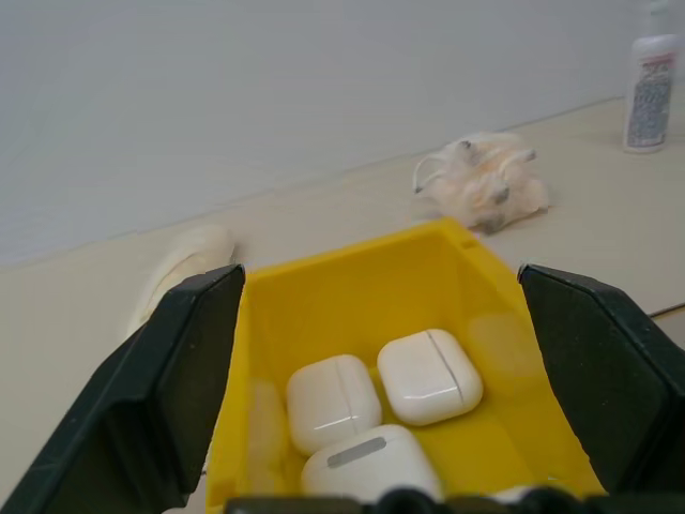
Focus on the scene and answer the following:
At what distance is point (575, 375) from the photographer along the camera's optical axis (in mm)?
79

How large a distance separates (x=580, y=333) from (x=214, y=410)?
0.069 meters

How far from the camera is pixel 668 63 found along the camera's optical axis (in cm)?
38.2

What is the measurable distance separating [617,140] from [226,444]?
0.513m

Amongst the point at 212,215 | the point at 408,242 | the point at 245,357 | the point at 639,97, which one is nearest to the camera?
the point at 245,357

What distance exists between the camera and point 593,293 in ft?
0.247

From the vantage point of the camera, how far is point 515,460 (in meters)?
0.166

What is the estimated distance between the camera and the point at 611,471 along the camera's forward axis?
0.226 ft

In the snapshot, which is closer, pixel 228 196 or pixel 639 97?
pixel 639 97

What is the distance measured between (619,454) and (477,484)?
11.2 cm

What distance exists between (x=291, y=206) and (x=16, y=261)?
343mm

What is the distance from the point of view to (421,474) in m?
0.149

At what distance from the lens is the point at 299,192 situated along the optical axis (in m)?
0.547

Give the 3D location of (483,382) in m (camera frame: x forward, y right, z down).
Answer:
(0.193, 0.066, 0.056)

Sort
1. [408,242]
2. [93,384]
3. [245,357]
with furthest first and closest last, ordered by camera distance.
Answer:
[408,242]
[245,357]
[93,384]

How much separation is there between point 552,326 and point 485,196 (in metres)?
0.255

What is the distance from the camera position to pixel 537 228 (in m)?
0.328

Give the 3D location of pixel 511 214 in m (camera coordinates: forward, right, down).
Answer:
(0.332, 0.136, -0.037)

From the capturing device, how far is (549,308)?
90 millimetres

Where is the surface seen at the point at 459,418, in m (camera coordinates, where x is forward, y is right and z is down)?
(0.189, 0.055, 0.071)

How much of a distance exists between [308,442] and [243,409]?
58 mm

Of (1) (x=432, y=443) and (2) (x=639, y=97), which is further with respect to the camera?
(2) (x=639, y=97)

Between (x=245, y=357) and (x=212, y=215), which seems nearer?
(x=245, y=357)
